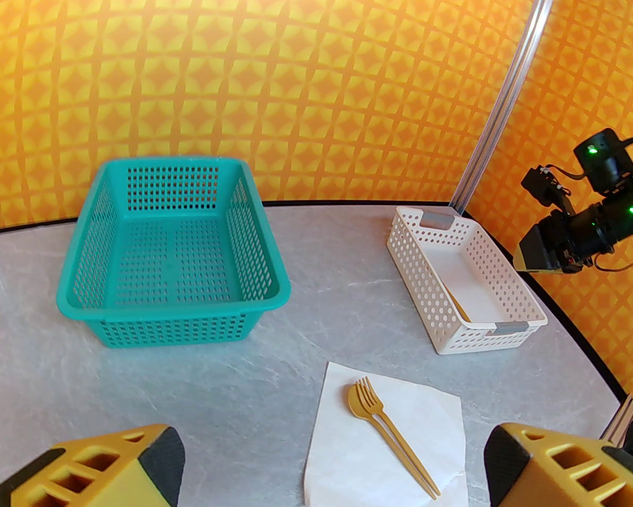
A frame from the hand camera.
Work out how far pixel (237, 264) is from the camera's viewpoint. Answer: 21 in.
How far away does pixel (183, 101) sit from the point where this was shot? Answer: 21 in.
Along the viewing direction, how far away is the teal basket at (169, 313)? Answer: 12 in.
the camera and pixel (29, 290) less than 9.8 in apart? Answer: No.
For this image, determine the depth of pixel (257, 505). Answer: 11 in.
